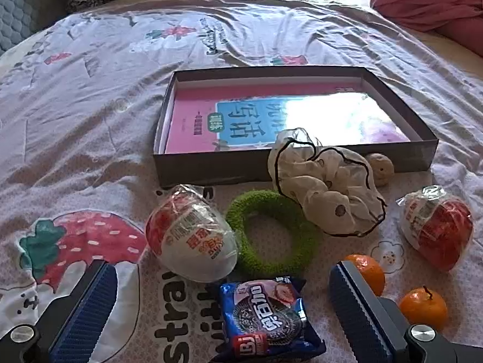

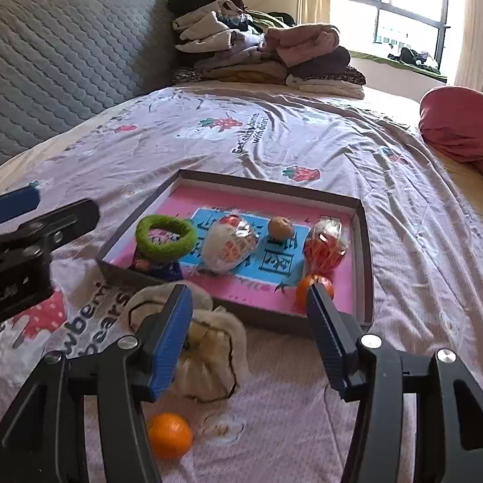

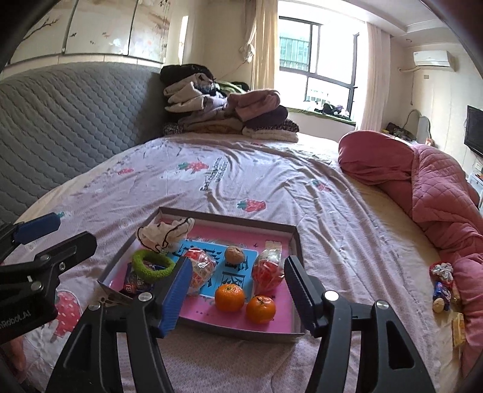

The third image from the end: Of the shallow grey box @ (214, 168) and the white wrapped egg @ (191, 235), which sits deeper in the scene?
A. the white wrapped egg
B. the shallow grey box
B
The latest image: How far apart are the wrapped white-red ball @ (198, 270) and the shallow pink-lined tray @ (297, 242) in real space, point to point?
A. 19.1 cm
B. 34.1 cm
A
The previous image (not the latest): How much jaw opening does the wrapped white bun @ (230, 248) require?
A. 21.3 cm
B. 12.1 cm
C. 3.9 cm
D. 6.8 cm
D
